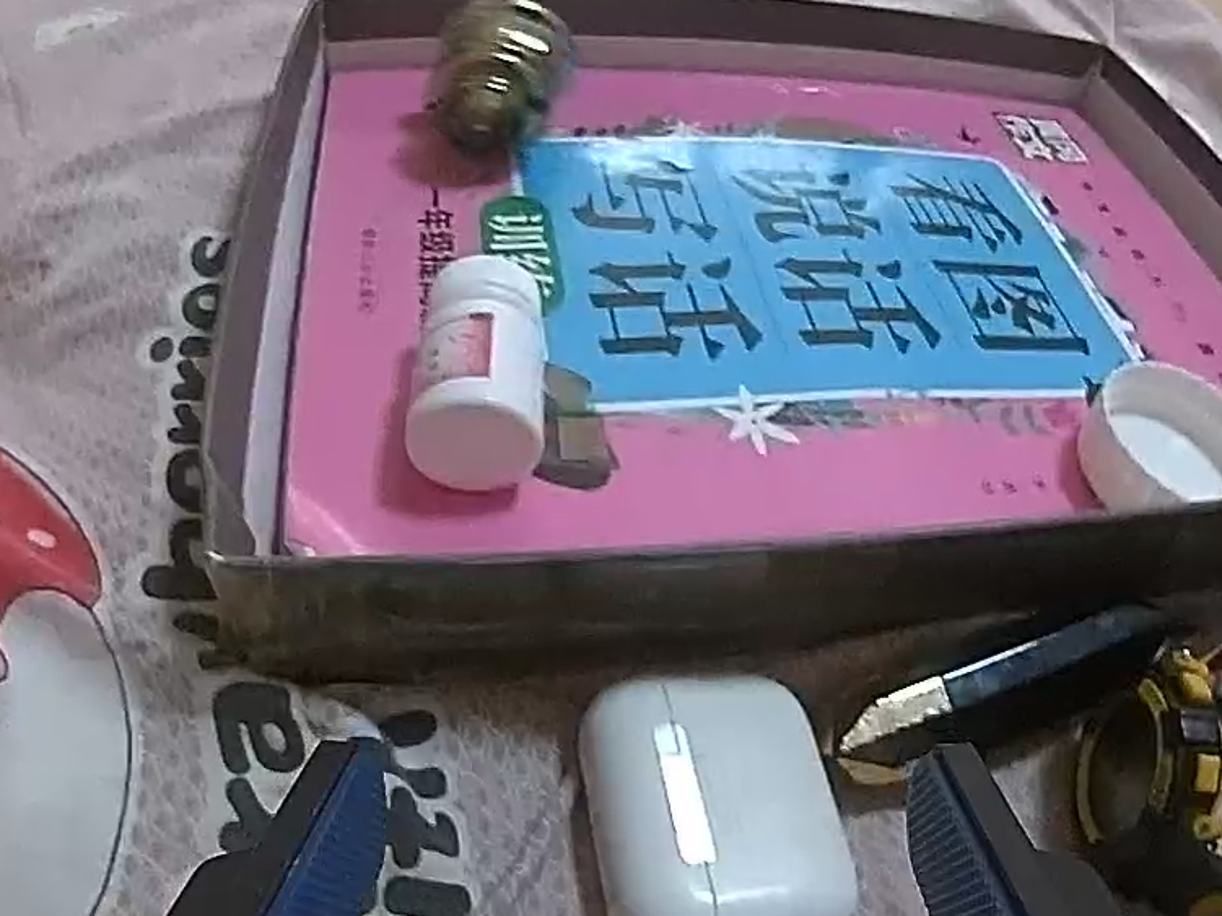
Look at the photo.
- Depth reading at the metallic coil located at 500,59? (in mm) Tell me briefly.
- 258mm, roughly.
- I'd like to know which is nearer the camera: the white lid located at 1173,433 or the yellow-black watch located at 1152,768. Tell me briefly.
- Pretty sure it's the yellow-black watch.
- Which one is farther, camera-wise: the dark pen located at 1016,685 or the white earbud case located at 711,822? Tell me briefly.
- The dark pen is further.
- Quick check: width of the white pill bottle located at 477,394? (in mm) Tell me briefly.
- Probably around 26mm.
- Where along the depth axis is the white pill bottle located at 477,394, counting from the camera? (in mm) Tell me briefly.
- Approximately 186mm.
